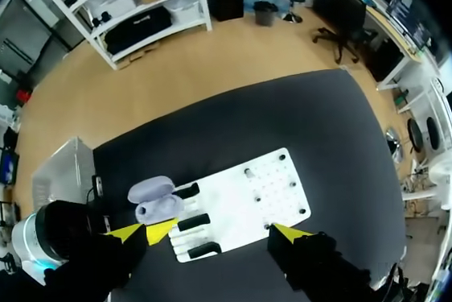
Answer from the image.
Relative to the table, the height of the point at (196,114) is zero inches.
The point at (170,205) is eight inches above the table.
